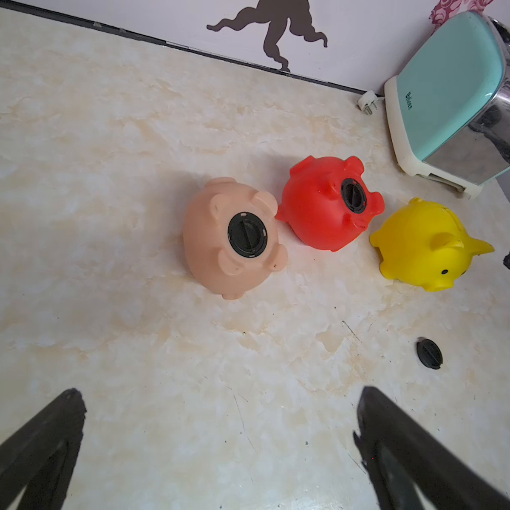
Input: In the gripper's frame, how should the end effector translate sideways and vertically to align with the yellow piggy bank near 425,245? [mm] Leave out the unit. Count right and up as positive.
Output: (269, -81)
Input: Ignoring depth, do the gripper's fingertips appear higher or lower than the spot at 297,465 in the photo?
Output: higher
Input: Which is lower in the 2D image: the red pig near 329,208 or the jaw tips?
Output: the jaw tips
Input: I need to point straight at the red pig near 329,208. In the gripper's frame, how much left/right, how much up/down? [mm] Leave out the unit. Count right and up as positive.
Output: (131, -28)
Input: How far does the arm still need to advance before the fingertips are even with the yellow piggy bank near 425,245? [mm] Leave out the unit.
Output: 268
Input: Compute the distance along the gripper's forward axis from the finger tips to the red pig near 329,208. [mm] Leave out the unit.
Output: 256
